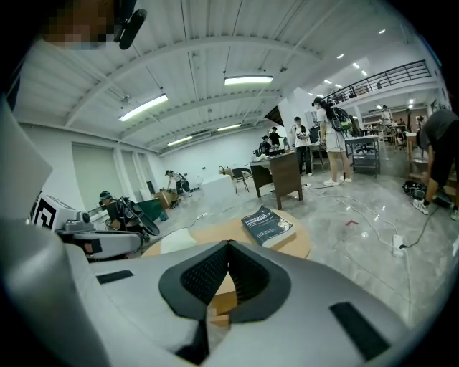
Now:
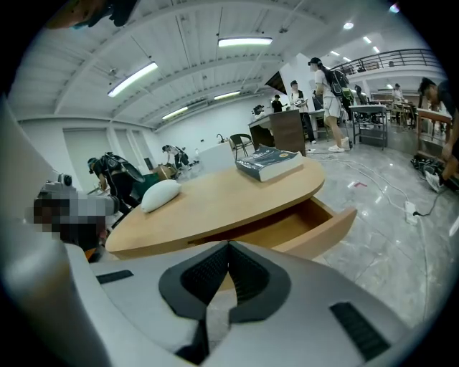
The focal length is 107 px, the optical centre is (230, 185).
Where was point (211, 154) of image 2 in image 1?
[212, 186]
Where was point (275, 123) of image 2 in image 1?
[274, 166]
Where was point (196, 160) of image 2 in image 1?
[197, 186]
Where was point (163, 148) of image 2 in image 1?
[166, 172]
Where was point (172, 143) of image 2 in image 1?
[175, 169]
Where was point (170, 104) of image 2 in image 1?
[176, 132]
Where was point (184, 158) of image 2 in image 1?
[186, 184]
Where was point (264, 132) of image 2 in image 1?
[263, 170]
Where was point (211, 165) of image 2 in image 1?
[211, 195]
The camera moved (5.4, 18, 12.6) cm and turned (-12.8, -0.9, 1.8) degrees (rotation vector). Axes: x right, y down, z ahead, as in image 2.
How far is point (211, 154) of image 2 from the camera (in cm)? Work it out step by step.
In image 1: (212, 186)
Lens distortion: small
With the camera's turn undone = (212, 186) rotated by (12.8, 0.9, -1.8) degrees = (213, 162)
Disparity in y = 162 - 154 = 8 px, too small to triangulate
Depth: about 232.5 cm
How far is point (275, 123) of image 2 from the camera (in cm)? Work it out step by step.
In image 1: (274, 166)
Lens distortion: too large to triangulate
Depth: about 110.7 cm
